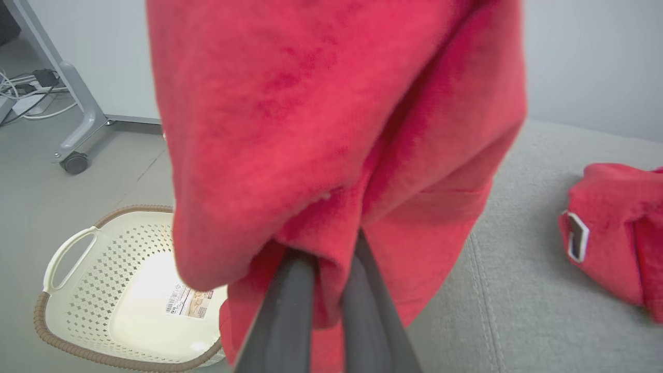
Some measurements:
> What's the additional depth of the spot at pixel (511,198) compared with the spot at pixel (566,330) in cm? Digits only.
8.5
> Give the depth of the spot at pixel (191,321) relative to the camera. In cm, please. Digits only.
45.8
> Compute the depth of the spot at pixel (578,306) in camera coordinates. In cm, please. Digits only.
17.9
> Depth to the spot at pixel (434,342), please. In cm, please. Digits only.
22.1
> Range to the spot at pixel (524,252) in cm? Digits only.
21.5
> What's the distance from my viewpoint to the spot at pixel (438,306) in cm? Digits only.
23.1
